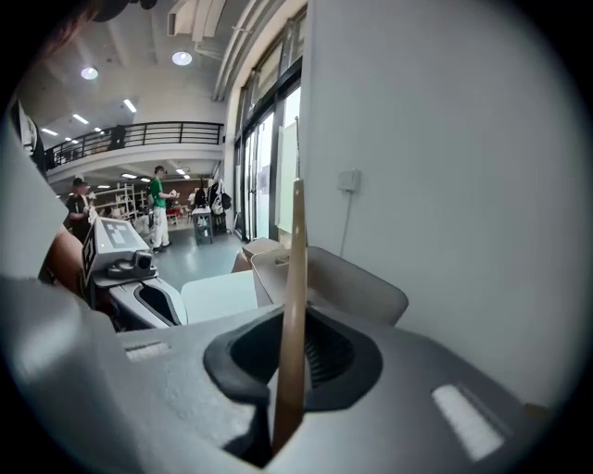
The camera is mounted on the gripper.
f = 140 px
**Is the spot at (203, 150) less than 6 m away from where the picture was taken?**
yep

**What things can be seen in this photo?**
In view are a grey gripper, a long tan object upright in front of it, a pale open bin, a white wall with a small box on it, tall windows, a railed balcony, ceiling lights and people in the background.

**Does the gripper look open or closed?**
It's hard to say, because the long tan piece in the middle could be the gripper's jaws seen edge-on or something standing in front of it.

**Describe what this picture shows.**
A wide-angle view over a grey gripper shows a long tan piece in the middle and a pale bin beside a white wall, with people standing in a large, high-ceilinged room on the left.

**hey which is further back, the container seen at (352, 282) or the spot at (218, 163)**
That would be the spot at (218, 163).

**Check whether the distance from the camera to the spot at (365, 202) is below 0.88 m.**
yep

